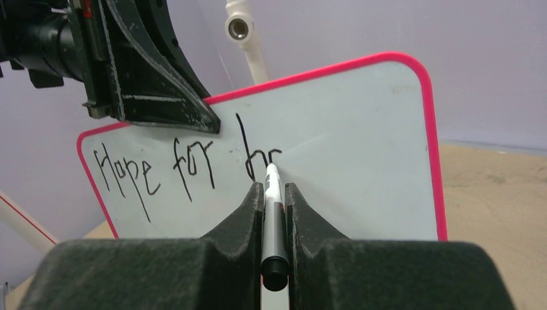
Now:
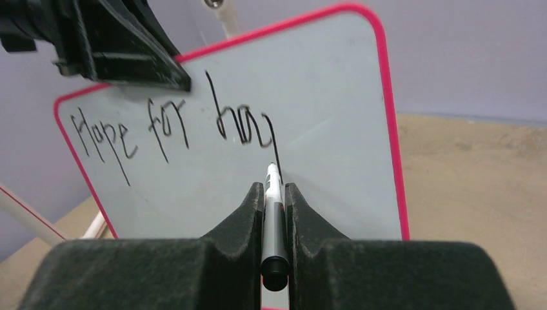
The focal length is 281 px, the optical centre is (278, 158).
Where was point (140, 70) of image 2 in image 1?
[168, 110]
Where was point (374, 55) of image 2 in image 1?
[420, 102]
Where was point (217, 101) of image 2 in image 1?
[247, 143]
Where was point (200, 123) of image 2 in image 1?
[228, 163]
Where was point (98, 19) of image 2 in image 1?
[128, 60]
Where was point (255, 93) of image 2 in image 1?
[287, 136]
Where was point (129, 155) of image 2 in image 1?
[151, 191]
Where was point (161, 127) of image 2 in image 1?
[186, 166]
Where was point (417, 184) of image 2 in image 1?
[448, 220]
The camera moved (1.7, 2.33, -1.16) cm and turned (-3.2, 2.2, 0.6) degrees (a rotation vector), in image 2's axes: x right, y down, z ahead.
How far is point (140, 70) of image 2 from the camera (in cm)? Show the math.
Same point in image 1: (168, 110)
Lens distortion: small
Corrected for the turn = (168, 110) rotated by (3.2, -2.2, -0.6) degrees = (153, 94)
Disparity in y = 94 - 70 = 24 px
Pixels from centre = 94 - 158 = -64 px
Depth = (focal length * move down - pixels from centre * move ahead) / disparity = (281 * 2.33 - (-64) * (-1.16)) / 24 = (654.73 - 74.24) / 24 = 580.49 / 24 = 24.2 cm
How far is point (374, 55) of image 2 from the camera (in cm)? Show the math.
Same point in image 1: (420, 102)
Lens distortion: small
Corrected for the turn = (420, 102) rotated by (3.2, -2.2, -0.6) degrees = (408, 85)
Disparity in x = 408 - 374 = 34 px
Pixels from centre = 408 - 278 = 130 px
Depth = (focal length * move right - pixels from centre * move ahead) / disparity = (281 * 1.7 - 130 * (-1.16)) / 34 = (477.7 - (-150.8)) / 34 = 628.5 / 34 = 18.5 cm
